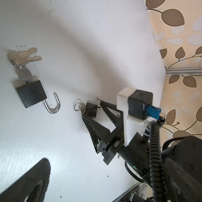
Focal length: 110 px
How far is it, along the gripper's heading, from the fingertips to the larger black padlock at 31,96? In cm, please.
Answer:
Around 8.6 cm
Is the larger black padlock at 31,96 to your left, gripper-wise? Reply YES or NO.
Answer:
YES
